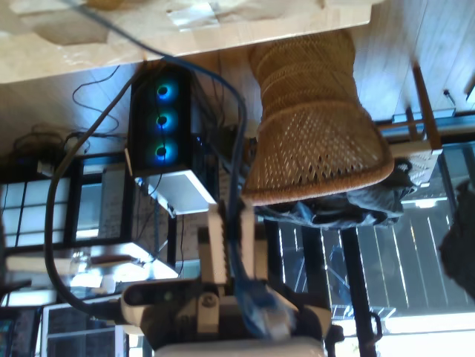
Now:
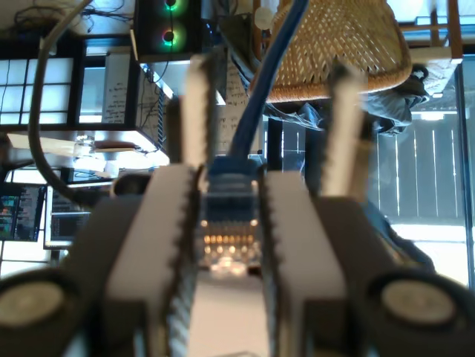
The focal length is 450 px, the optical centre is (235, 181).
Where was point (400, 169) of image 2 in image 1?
[401, 259]
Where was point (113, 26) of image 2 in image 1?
[109, 146]
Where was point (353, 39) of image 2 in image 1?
[334, 141]
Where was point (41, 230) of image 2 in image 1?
[37, 354]
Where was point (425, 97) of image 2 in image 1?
[413, 188]
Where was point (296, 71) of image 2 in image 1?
[284, 173]
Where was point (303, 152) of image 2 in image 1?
[301, 249]
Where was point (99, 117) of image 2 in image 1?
[96, 232]
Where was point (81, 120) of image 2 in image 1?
[77, 237]
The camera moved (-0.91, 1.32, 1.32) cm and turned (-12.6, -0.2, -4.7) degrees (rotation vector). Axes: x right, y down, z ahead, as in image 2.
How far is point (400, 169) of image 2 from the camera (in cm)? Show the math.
Same point in image 1: (401, 259)
Lens distortion: small
With the camera's turn undone = (401, 259) rotated by (12.6, 0.2, 4.7) degrees = (397, 173)
Shift in y = 173 - 169 = 4 px, too small to triangulate
Depth ~ 296.1 cm
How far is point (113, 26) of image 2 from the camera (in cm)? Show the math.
Same point in image 1: (109, 146)
Lens distortion: small
With the camera's turn undone = (109, 146) rotated by (12.6, 0.2, 4.7) degrees = (113, 32)
Shift in y = 32 - 26 = 6 px, too small to triangulate
Depth ~ 225.6 cm
